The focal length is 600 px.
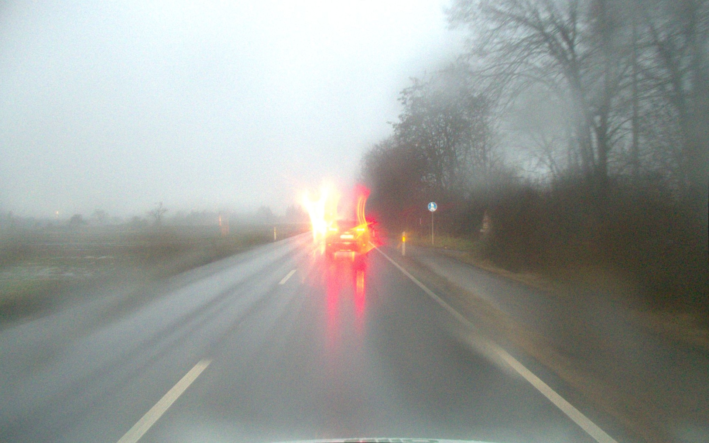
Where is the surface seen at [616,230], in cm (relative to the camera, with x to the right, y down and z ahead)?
(616, 29, 1433)

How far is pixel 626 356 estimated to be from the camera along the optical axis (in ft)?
25.5

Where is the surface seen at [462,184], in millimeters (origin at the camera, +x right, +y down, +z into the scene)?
(8424, -2625, 49153)

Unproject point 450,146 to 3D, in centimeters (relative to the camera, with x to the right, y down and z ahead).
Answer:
(738, -557, 4879)

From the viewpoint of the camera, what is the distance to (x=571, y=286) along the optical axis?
15928 mm

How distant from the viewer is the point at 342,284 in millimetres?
23336

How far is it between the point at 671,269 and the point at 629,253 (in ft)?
5.75

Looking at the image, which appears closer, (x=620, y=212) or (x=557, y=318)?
(x=557, y=318)

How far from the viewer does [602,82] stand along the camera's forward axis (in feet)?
85.7

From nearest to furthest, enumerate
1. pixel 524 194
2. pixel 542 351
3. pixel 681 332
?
pixel 542 351 < pixel 681 332 < pixel 524 194

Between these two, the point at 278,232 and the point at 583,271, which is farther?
the point at 278,232

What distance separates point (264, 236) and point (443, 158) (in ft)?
51.1

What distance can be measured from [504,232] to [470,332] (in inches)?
709

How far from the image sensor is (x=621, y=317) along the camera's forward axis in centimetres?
1135

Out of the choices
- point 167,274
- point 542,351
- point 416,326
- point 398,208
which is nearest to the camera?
point 542,351

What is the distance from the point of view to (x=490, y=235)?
28.9 meters

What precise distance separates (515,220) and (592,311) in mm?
14061

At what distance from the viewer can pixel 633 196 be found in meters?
13.6

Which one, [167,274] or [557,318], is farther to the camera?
[167,274]

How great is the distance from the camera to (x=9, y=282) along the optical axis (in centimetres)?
3131

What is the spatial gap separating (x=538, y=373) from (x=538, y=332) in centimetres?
316

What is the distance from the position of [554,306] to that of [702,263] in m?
2.79

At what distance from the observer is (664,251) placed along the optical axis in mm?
13052
